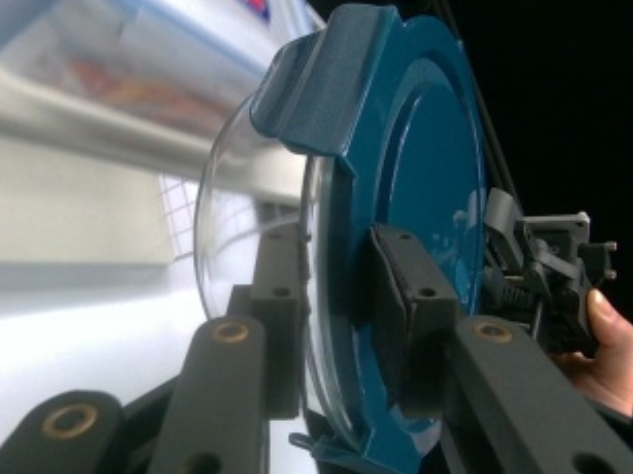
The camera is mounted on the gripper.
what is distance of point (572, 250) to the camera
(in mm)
Approximately 292 millimeters
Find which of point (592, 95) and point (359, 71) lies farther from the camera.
Point (592, 95)
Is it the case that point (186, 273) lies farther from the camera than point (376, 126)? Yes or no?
Yes
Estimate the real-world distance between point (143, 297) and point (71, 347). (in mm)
Approximately 96 millimeters
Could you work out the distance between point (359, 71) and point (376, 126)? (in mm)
Approximately 13 millimeters
